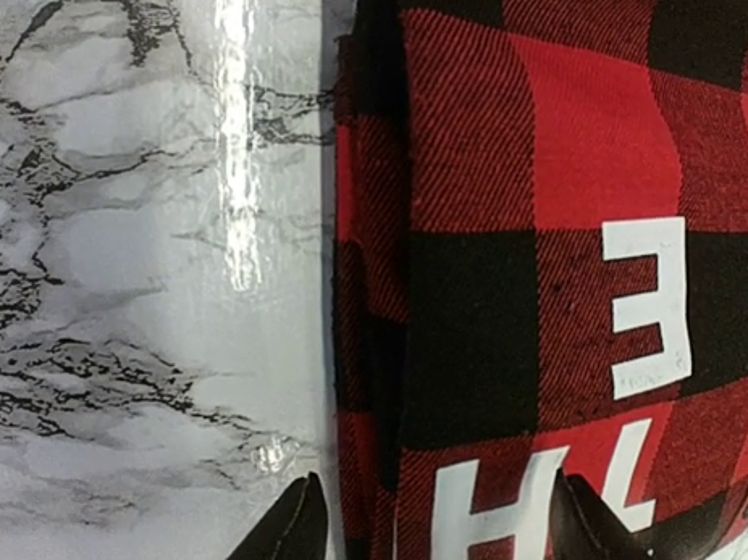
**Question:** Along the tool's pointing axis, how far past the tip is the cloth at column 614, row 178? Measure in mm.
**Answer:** Approximately 35 mm.

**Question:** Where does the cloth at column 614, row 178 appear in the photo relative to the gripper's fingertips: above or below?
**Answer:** Above.

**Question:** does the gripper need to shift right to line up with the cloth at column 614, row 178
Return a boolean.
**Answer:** true

